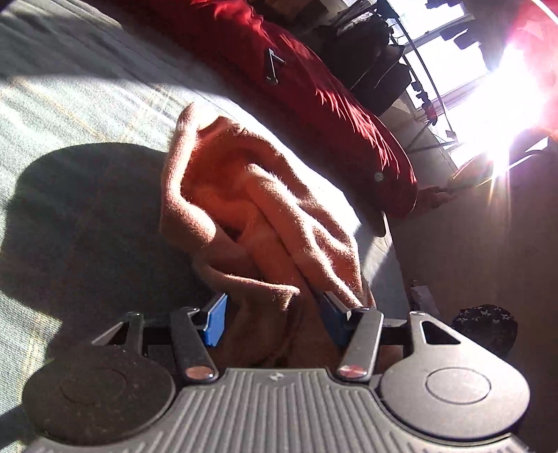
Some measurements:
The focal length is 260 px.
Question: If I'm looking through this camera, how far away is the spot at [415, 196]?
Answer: about 92 centimeters

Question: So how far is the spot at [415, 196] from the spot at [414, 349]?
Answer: about 101 centimeters

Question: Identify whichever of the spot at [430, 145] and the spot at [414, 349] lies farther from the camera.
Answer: the spot at [430, 145]

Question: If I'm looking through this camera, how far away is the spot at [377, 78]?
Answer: about 124 centimeters

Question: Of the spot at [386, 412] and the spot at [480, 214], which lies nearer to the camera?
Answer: the spot at [386, 412]

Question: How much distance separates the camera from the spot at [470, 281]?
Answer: about 136 centimeters

